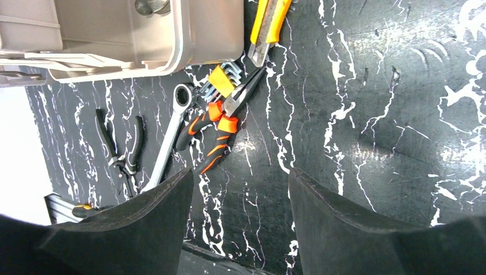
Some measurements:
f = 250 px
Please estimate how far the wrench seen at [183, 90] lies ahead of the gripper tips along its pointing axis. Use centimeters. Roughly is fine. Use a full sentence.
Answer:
Looking down the gripper's axis, the fingertips are behind the wrench seen at [183, 90] by 18 cm.
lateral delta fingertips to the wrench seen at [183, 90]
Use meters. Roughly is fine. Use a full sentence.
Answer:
In the left-right direction, the wrench seen at [183, 90] is displaced from the claw by 0.07 m to the left.
